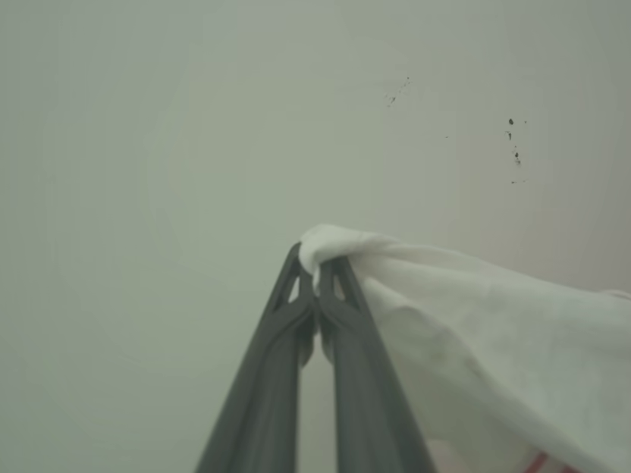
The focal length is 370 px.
What's the depth to pixel column 485, row 115 (millimeters)? Reply in plain English.
=> About 279 mm.
What's the depth to pixel column 463, row 202 (millimeters)? Reply in plain English.
=> About 278 mm.
What's the depth to pixel column 443, row 124 (millimeters)? Reply in plain English.
=> About 280 mm.
